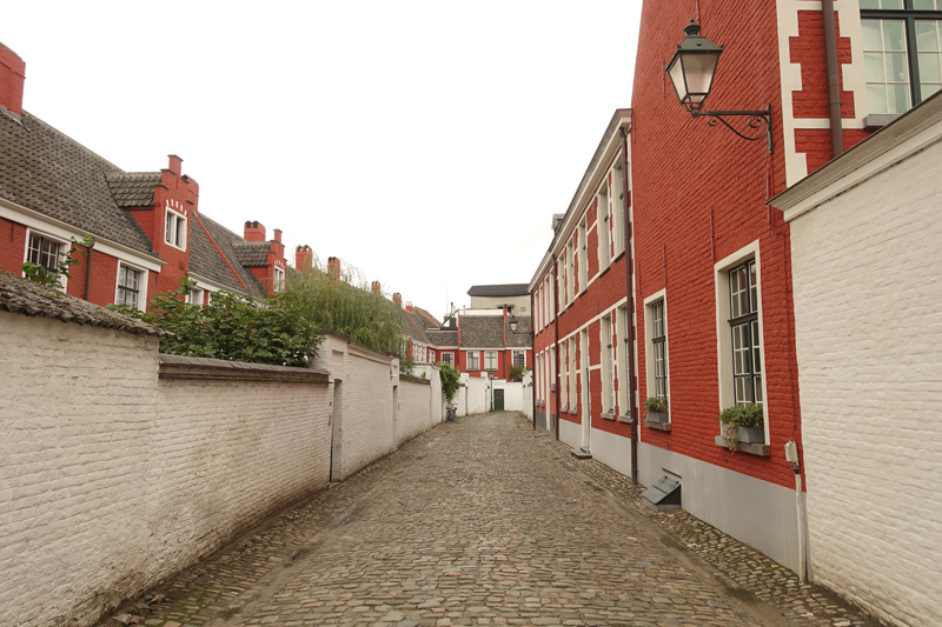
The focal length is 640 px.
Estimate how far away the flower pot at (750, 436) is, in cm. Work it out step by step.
Edges: (737, 435), (764, 435)
Actual size ≈ 27.0 cm
Apparent size = 764 − 737 = 27 px
Depth = focal length × actual size / apparent size = 640 × 27.0 / 27 = 640.0 cm
